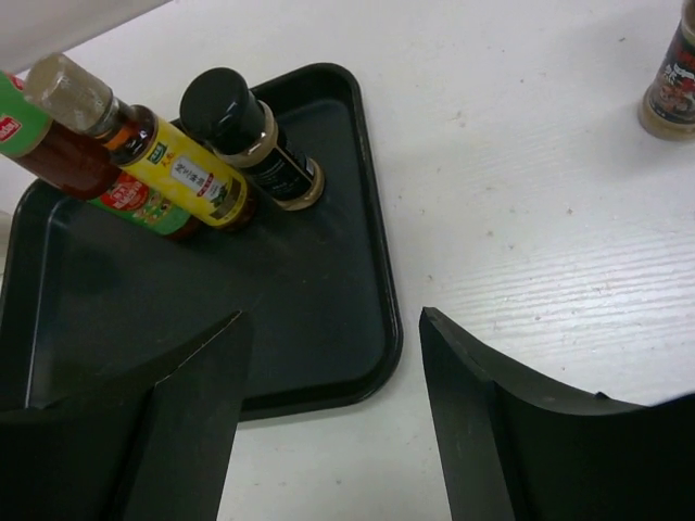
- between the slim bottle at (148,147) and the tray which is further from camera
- The tray.
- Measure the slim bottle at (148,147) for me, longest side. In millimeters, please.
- About 150 millimetres.
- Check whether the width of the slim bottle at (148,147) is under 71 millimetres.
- Yes.
